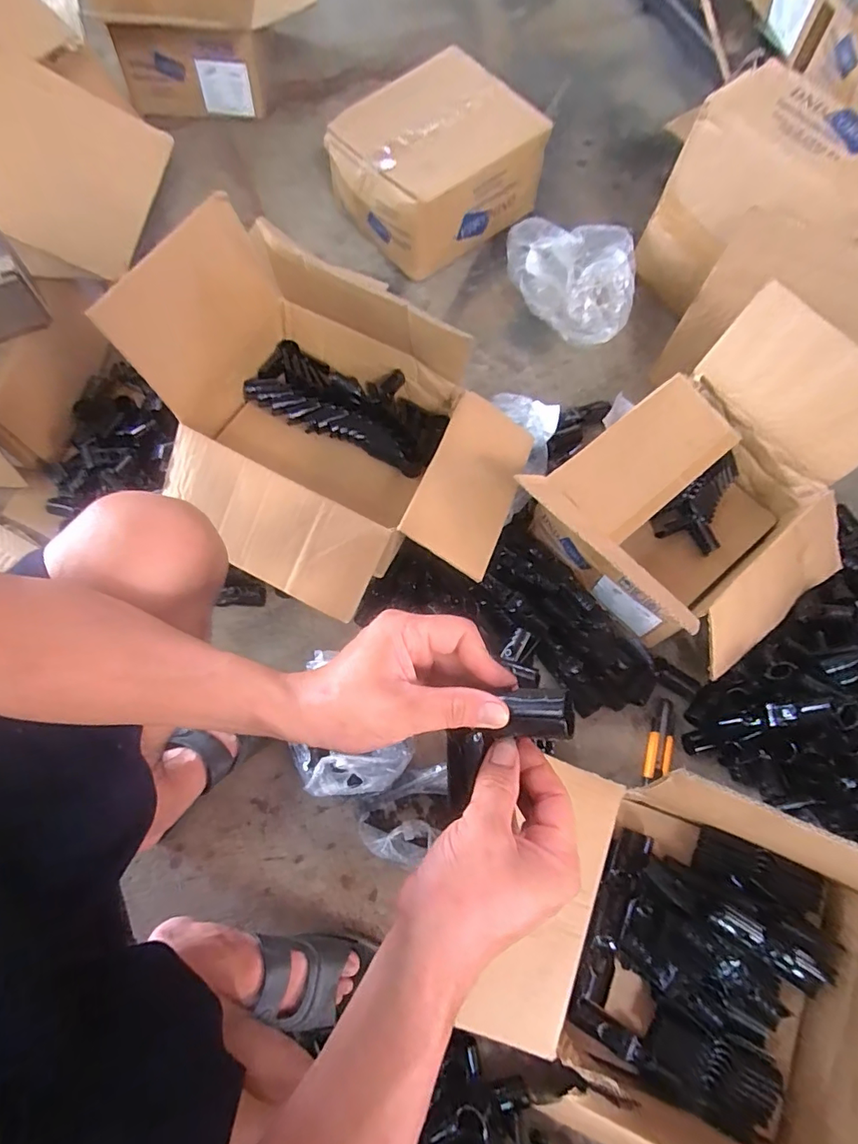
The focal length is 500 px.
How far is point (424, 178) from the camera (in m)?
0.86
